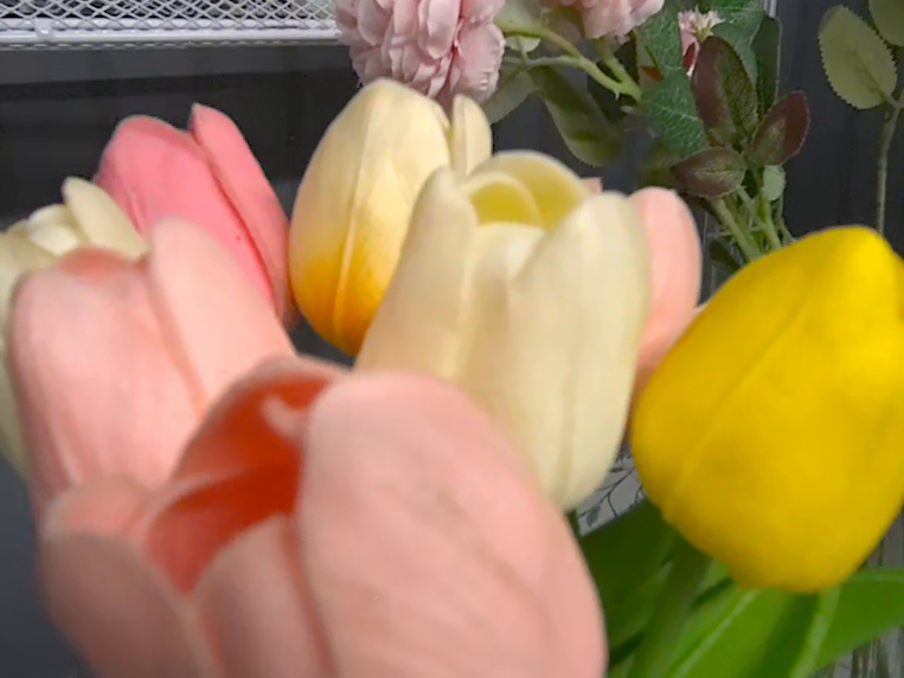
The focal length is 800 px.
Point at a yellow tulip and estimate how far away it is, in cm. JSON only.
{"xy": [807, 396], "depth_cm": 9.3}
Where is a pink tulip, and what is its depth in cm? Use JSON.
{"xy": [191, 174], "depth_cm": 13.9}
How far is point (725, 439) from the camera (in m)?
0.097
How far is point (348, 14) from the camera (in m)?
0.265
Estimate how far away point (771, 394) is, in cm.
9.5
